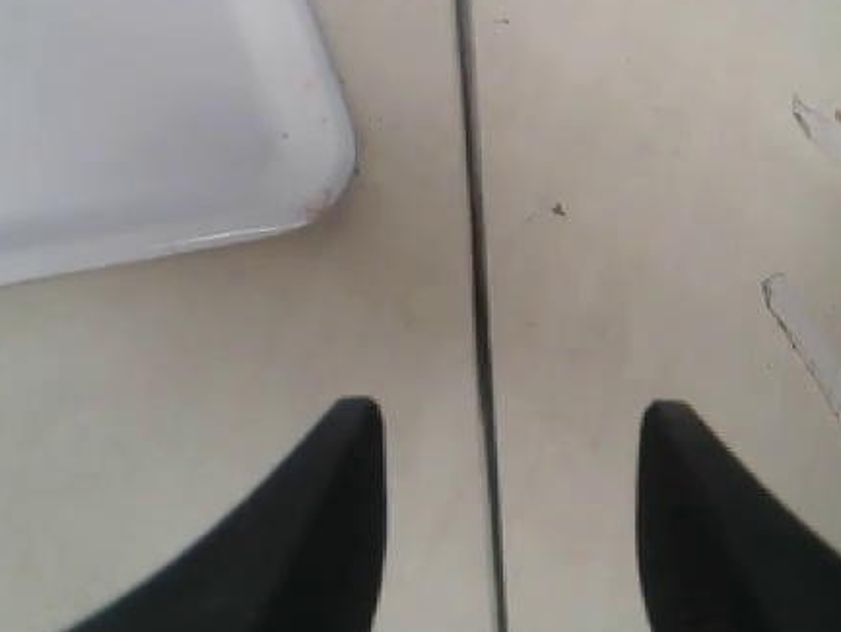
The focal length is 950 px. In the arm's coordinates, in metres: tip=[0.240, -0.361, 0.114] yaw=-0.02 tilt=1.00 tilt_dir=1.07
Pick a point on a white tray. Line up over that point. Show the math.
White tray: pixel (113, 90)
Where the gripper would land: (184, 569)
Error right in the image ~ -0.035 m
Error up in the image ~ 0.109 m
Image right, in the arm's axes = (cos(yaw), sin(yaw)) = (cos(-0.02), sin(-0.02)) = (1.000, -0.020)
Image up, in the arm's axes = (-sin(yaw), cos(yaw)) = (0.020, 1.000)
Move = error right * image right + error up * image up = -0.035 * (1.000, -0.020) + 0.109 * (0.020, 1.000) = (-0.033, 0.110) m
Goal = tip + move = (0.240, -0.361) + (-0.033, 0.110) = (0.207, -0.251) m
Length of the move = sqrt((-0.033)**2 + 0.110**2) = 0.115 m
Lined up before moving (within 0.02 m)? 0.115 >= 0.02, so no
